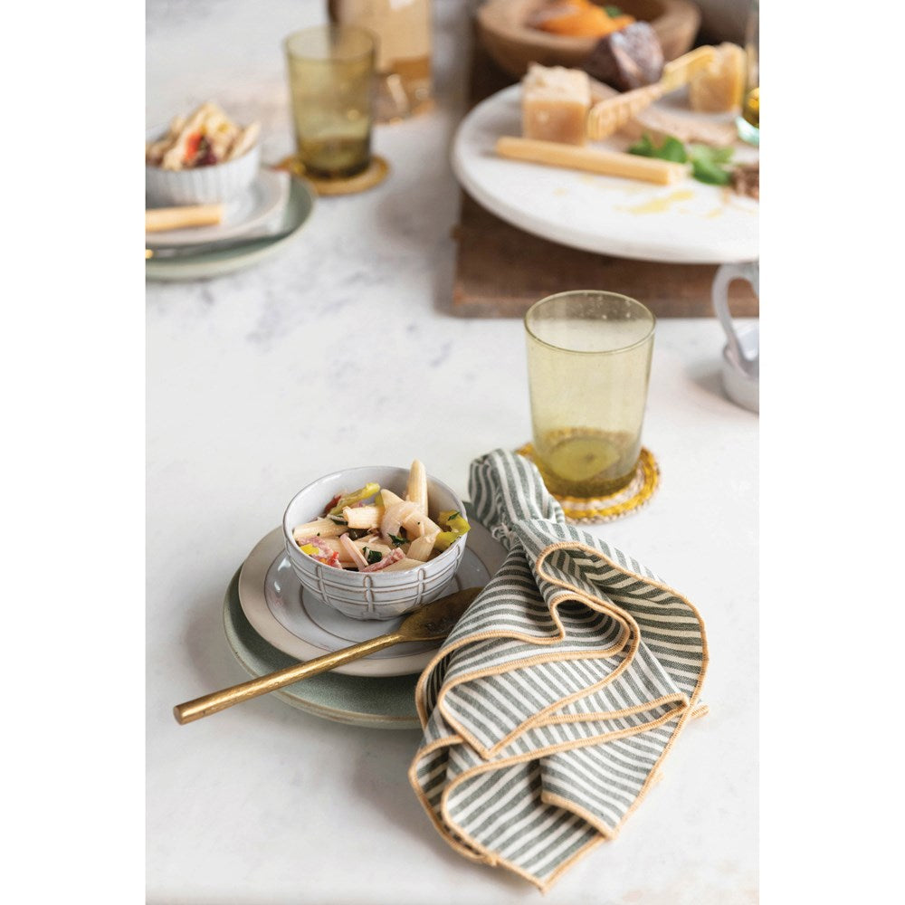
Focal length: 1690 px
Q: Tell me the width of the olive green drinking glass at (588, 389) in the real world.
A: That'd be about 7.9 cm.
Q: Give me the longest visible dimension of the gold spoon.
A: 18.6 cm.
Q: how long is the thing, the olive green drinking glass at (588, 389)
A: Around 13.8 cm, longest side.
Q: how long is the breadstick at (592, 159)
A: I'd put the breadstick at (592, 159) at 16.9 cm.
